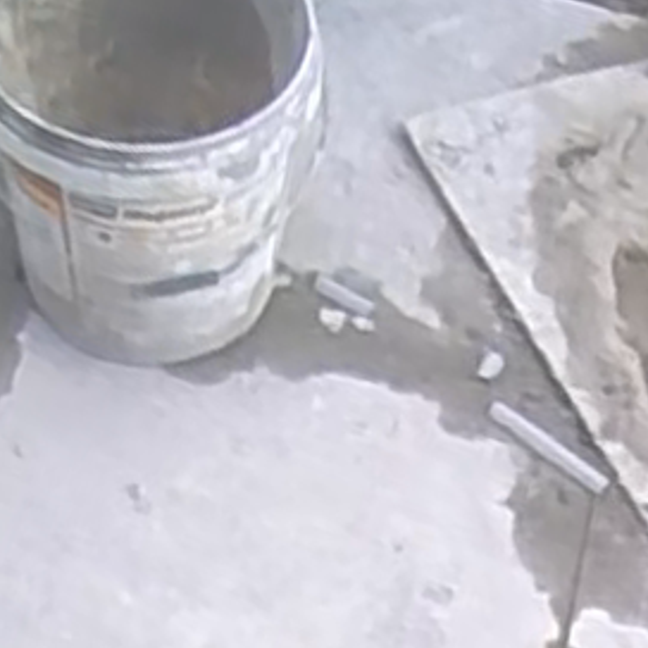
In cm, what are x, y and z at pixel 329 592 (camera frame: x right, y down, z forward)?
(0.5, 23.6, 135.9)

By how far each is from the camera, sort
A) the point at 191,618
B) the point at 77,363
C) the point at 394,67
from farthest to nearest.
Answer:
the point at 394,67, the point at 77,363, the point at 191,618

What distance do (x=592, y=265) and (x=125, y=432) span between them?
0.504 meters

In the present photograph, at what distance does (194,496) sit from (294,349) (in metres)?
0.188

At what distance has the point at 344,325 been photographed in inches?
60.40

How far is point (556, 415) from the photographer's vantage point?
1499 mm

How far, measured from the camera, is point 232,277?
55.11 inches

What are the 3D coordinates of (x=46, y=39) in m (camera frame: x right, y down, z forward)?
(-0.250, -0.255, 1.428)

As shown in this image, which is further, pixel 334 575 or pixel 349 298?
pixel 349 298

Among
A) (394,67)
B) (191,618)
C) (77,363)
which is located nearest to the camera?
(191,618)

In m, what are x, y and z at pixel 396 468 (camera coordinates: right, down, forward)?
(0.068, 0.135, 1.449)

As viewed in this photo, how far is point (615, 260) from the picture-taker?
62.46 inches

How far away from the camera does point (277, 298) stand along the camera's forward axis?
60.69 inches

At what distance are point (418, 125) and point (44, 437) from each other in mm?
544

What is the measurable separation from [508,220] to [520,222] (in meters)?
0.012

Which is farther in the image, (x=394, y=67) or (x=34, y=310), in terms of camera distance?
(x=394, y=67)

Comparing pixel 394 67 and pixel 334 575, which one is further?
pixel 394 67

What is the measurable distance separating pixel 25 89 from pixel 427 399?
472mm

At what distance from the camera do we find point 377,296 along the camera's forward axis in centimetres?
156.3

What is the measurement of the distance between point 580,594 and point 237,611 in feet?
1.018

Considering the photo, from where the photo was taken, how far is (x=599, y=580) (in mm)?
1405

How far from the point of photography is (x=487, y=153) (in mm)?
1659

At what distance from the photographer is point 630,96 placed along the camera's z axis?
5.718 ft
